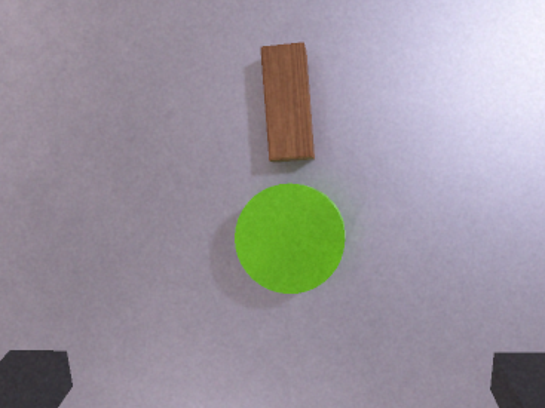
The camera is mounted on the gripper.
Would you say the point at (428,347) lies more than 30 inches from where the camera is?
No
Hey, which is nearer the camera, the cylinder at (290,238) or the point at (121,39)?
The cylinder at (290,238)
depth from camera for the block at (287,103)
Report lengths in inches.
~11.1 inches
